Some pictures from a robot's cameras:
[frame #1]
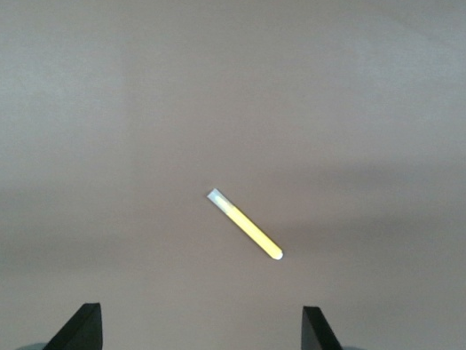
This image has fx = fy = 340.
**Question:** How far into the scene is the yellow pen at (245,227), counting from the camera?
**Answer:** 46.5 centimetres.

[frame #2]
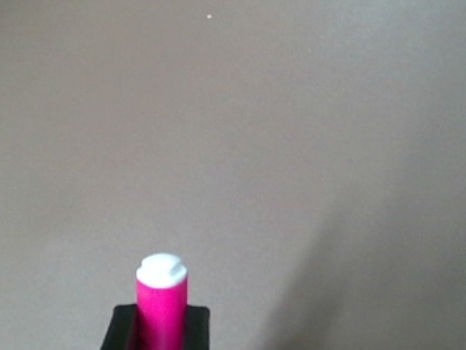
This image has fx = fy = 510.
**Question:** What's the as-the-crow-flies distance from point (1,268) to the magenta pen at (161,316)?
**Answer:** 23.2 centimetres.

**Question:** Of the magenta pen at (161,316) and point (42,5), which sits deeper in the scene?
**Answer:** Point (42,5).

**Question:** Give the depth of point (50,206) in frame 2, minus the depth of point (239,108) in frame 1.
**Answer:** -10.3 centimetres.

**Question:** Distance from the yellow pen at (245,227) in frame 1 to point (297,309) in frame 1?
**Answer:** 15.1 centimetres.

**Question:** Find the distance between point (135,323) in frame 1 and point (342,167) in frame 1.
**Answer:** 36.7 centimetres.

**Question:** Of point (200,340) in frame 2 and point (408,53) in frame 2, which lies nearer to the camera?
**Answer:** Point (200,340) in frame 2.

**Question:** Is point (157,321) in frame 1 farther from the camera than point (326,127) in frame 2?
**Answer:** Yes.

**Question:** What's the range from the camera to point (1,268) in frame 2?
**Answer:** 33.4 centimetres.

